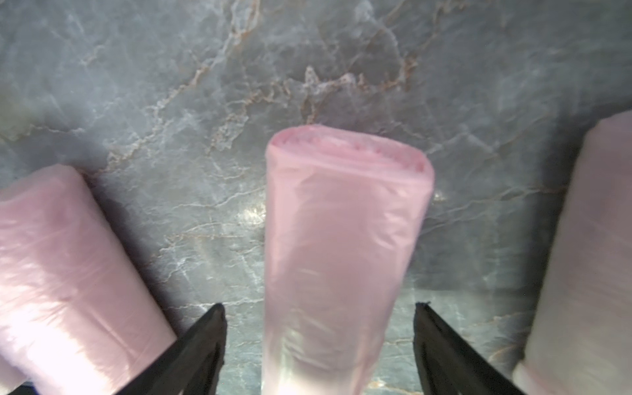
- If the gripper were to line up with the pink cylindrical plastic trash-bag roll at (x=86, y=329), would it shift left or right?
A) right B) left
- B
